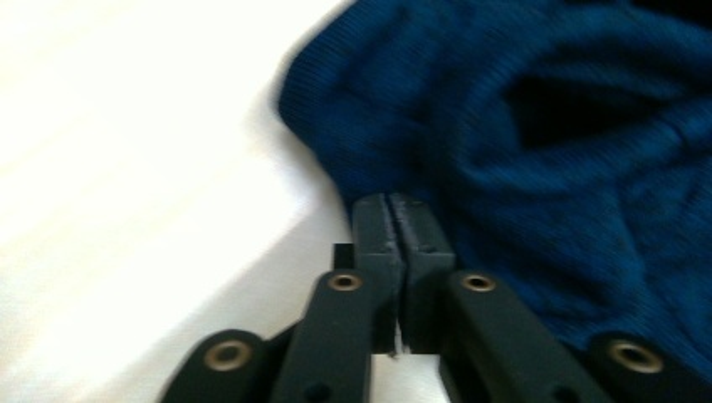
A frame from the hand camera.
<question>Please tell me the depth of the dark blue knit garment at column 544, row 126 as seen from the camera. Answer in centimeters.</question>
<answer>11.6 centimeters.</answer>
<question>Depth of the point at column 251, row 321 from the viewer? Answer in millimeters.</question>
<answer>116 millimeters.</answer>
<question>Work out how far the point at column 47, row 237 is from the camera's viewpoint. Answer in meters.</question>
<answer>0.119 meters.</answer>
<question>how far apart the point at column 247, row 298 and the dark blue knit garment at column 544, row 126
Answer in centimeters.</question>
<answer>11.0 centimeters.</answer>
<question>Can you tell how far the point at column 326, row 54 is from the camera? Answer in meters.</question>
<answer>0.112 meters.</answer>
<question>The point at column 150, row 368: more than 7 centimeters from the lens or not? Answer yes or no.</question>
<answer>Yes.</answer>
